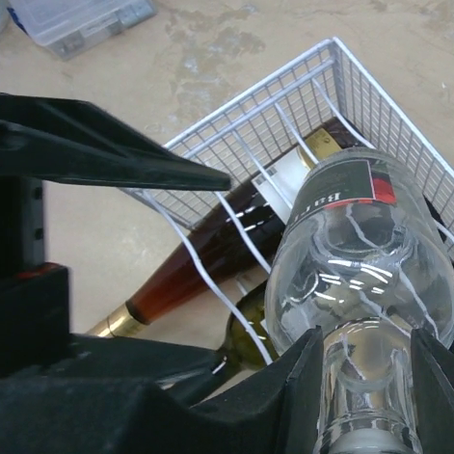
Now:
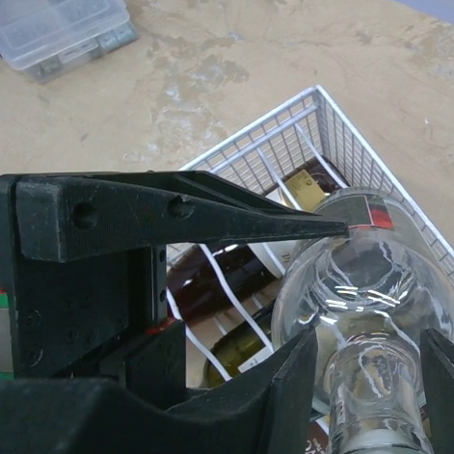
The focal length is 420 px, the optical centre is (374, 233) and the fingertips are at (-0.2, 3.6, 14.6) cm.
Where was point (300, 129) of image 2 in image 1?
[318, 85]
